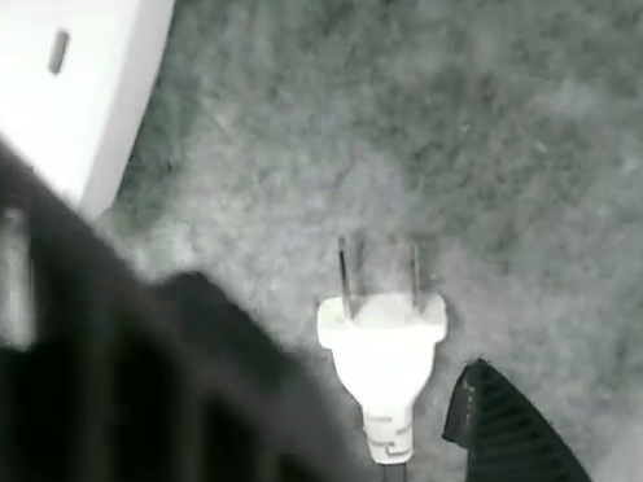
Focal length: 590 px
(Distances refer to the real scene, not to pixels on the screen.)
Prompt: Point <412, 302> to point <166, 38>, how far?
Response: roughly 0.071 metres

Prompt: depth from camera for point <166, 38>
Response: 0.106 metres from the camera.

Prompt: Along the viewing direction, how far away is point <471, 53>?
Response: I'd say 0.105 metres.

Prompt: How far into the scene is point <140, 0>, counting from the camera?
Response: It's about 0.098 metres away.

Prompt: Depth of point <595, 393> from the viewer?
Response: Its depth is about 0.138 metres.

Prompt: Work out how far point <188, 112> is from the camera's viewpoint.
Response: I'd say 0.112 metres.

